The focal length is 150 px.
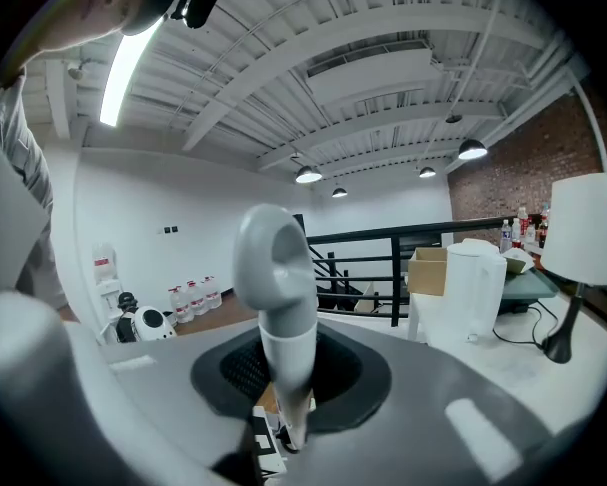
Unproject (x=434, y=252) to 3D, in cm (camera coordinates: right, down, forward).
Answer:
(64.0, 4.8, 61.2)

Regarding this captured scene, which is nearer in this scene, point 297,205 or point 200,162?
point 200,162

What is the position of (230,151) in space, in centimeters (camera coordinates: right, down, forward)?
(-154.6, -196.3, 273.4)

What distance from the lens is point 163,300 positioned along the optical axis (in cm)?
166.6

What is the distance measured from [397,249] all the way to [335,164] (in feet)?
13.835

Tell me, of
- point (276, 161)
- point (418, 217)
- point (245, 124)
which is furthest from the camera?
point (418, 217)

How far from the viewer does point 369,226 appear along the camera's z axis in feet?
18.848

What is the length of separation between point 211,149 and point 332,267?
3930 mm

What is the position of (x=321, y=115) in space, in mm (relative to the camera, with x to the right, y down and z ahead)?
(342, -2256, 2200)

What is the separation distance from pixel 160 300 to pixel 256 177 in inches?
126.45

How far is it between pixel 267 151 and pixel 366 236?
325.1cm

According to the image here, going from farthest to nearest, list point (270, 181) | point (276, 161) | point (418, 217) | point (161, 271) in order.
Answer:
point (418, 217), point (270, 181), point (276, 161), point (161, 271)

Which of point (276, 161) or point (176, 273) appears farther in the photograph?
point (276, 161)

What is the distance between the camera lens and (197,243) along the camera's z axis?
2.225 metres

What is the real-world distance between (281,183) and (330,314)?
3912 mm

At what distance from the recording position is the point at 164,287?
170.7 centimetres

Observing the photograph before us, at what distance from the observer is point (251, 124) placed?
2.149 metres

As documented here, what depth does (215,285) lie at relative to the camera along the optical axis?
2267mm

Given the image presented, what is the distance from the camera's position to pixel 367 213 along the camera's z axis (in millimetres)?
5687

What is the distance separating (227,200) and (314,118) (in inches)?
89.80

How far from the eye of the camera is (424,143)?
315.2 centimetres

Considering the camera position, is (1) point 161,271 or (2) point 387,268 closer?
(1) point 161,271

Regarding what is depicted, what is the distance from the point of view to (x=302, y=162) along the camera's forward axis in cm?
416.2
